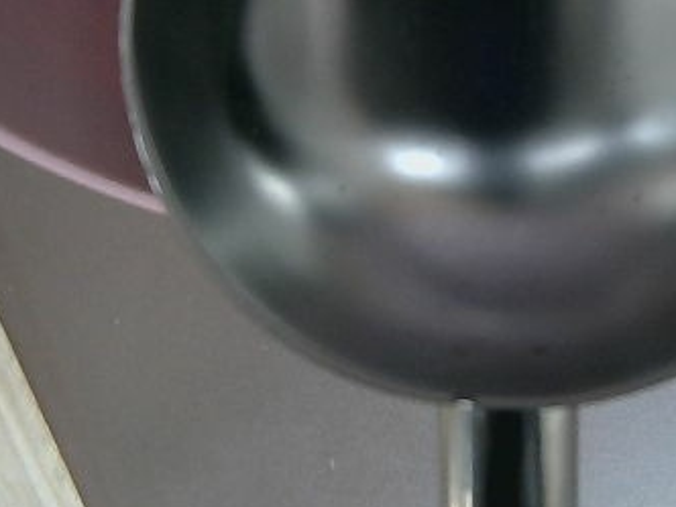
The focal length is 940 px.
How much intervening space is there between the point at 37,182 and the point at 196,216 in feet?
0.501

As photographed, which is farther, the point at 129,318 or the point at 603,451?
the point at 603,451

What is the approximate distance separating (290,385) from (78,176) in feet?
0.590

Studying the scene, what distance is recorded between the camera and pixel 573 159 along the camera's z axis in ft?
0.416

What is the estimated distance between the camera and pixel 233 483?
0.349 m

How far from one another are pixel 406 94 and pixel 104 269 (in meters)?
0.177

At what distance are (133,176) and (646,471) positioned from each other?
250 mm

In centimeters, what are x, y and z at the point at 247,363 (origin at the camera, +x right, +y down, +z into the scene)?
(-2.9, 3.5, 30.9)

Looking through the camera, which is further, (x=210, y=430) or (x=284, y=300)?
(x=210, y=430)

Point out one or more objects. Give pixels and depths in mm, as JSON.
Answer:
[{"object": "scoop", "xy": [518, 80], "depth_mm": 127}]

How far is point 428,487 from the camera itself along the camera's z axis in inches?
13.61

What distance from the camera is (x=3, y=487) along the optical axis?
32.9 cm

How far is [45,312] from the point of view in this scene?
0.981ft

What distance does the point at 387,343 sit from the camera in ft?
0.410

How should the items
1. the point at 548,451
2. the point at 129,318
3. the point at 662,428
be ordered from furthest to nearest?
the point at 662,428 → the point at 129,318 → the point at 548,451

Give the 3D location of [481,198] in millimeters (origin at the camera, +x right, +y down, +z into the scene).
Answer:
(20, -7, 128)

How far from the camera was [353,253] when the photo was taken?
0.430 ft

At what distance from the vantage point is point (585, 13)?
4.98 inches
